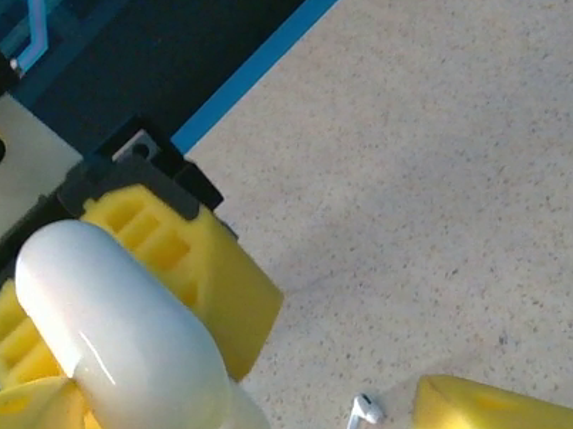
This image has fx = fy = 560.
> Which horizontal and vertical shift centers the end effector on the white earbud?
8.8cm right, 24.1cm down.
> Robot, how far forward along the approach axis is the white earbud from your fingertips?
~22.1cm.
